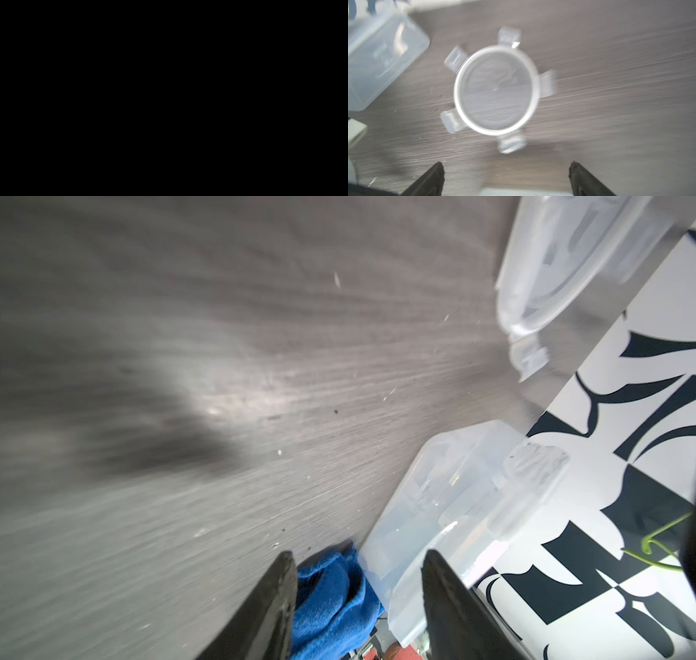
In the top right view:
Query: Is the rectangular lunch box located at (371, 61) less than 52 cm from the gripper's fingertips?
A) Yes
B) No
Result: A) Yes
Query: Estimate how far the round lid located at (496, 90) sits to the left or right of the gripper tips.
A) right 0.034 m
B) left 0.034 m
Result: B) left 0.034 m
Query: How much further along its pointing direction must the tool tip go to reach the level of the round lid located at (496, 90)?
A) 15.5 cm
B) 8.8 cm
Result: A) 15.5 cm
